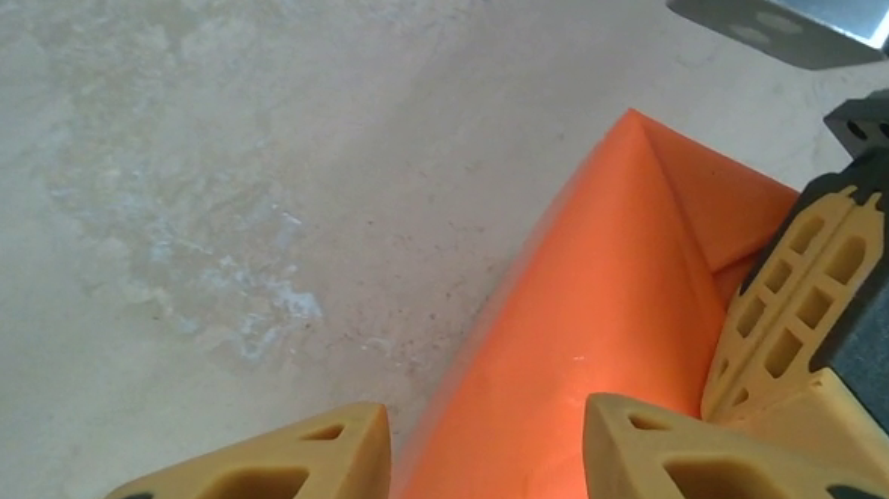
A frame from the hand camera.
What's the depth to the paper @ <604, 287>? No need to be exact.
15cm
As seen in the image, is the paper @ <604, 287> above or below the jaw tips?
above
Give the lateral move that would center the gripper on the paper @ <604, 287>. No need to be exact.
right: 3cm
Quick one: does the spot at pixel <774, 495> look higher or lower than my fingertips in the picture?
lower
